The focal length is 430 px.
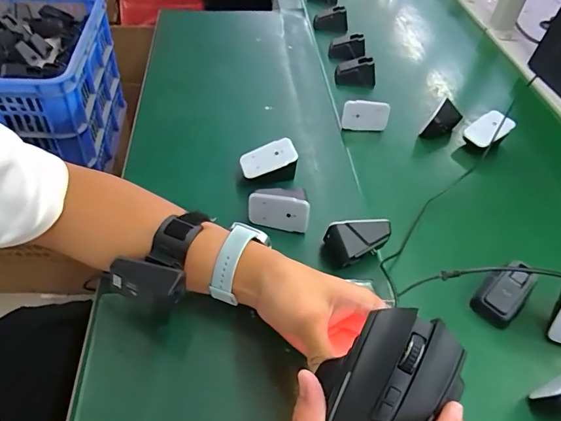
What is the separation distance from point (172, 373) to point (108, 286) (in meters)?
0.104

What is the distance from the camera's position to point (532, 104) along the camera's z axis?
708mm

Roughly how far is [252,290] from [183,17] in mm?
679

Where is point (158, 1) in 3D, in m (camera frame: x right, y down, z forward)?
(-0.455, -0.779, 1.586)

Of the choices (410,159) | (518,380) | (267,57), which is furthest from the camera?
(267,57)

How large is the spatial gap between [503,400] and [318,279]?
223 mm

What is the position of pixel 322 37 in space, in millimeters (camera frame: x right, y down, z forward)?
(83, -341, 838)

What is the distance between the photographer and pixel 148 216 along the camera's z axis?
419mm

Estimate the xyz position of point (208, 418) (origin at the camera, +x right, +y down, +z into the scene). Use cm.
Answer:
(-6.6, 19.2, 39.4)

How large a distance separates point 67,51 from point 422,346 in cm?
94.7

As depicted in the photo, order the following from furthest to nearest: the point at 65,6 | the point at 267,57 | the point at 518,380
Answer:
the point at 65,6, the point at 267,57, the point at 518,380

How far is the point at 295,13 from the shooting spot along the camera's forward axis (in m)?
0.879

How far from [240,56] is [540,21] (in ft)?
2.355

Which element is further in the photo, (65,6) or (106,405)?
(65,6)

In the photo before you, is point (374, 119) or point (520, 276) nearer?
point (520, 276)

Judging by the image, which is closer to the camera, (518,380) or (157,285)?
(157,285)

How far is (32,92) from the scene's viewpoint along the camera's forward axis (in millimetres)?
722

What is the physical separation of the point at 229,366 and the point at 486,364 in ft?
0.827

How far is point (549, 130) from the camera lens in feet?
2.197

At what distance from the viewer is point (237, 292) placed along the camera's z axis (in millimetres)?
381

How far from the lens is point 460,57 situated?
1.071m

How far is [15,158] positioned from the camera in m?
0.358

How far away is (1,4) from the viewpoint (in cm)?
95.4
